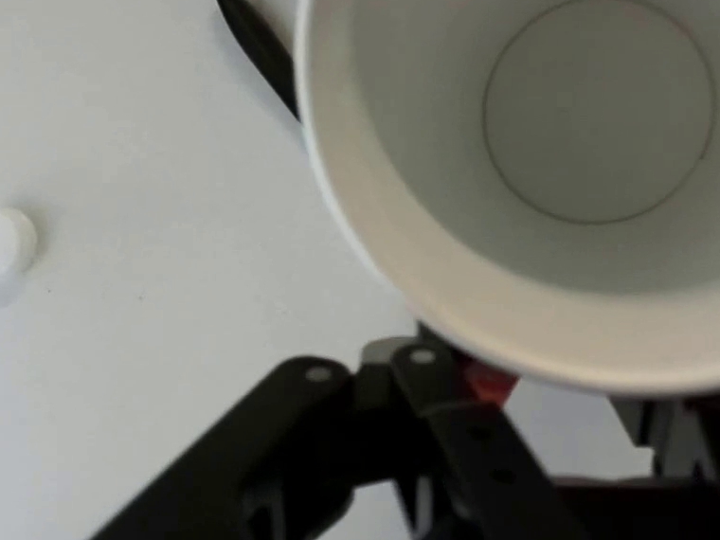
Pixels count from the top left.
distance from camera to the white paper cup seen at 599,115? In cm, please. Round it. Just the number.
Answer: 19
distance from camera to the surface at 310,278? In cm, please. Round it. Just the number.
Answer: 26
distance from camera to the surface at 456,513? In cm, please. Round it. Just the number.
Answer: 9
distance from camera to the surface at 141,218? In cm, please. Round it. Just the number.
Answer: 27
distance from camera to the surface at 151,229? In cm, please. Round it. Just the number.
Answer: 27
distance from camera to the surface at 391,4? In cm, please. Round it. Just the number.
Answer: 11
